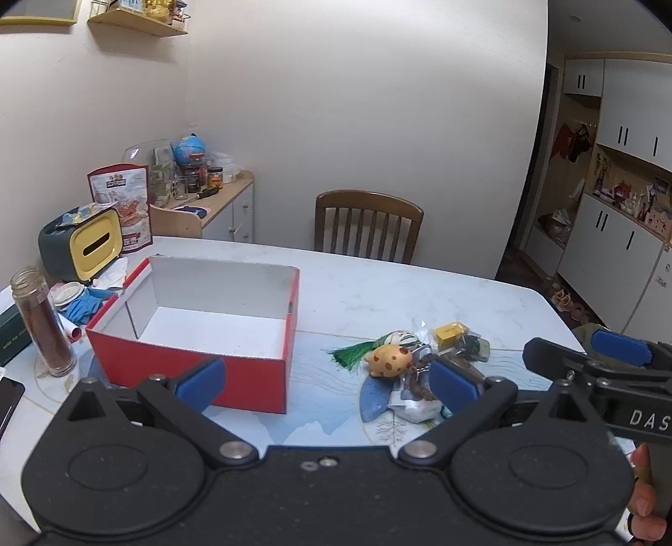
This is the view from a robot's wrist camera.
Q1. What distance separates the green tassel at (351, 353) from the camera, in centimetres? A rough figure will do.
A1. About 49 centimetres.

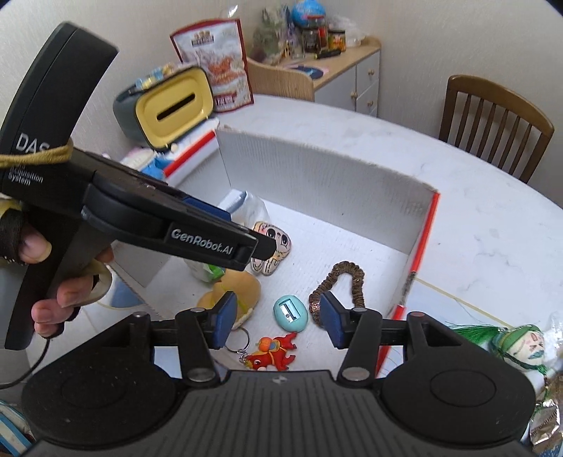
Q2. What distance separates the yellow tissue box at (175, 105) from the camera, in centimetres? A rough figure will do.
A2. About 45 centimetres.

